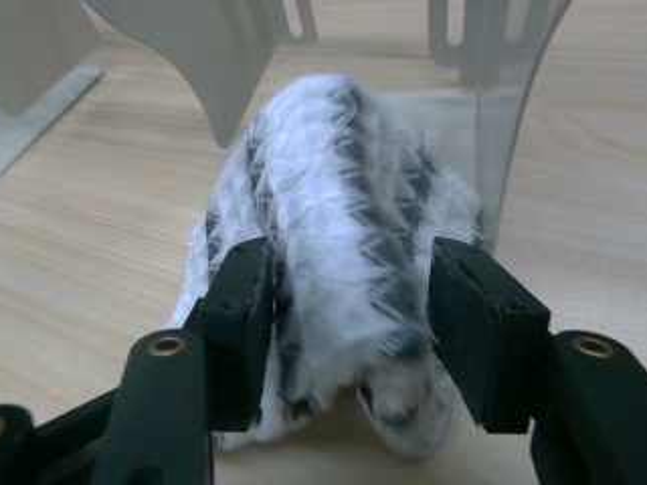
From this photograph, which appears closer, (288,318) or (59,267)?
(288,318)

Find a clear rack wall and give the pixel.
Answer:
(502, 122)

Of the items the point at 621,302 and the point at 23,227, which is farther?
the point at 23,227

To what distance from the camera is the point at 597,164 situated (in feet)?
0.560

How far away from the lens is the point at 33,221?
208 millimetres

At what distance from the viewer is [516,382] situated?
0.071 meters

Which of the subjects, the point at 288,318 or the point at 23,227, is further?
the point at 23,227

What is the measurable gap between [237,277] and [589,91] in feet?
0.622

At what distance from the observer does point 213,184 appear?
7.93 inches

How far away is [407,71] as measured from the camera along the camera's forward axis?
0.227 meters

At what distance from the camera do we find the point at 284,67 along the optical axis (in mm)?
249

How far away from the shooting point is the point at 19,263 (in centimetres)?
19.3

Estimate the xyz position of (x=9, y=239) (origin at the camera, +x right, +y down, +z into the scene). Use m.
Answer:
(-0.149, -0.001, 0.203)

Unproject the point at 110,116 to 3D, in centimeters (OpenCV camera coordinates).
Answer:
(-12.4, -7.3, 25.1)

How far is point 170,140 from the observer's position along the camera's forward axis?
227 millimetres

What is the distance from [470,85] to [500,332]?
17.4cm

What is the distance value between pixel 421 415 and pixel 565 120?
152mm

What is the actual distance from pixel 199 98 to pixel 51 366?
0.141 m
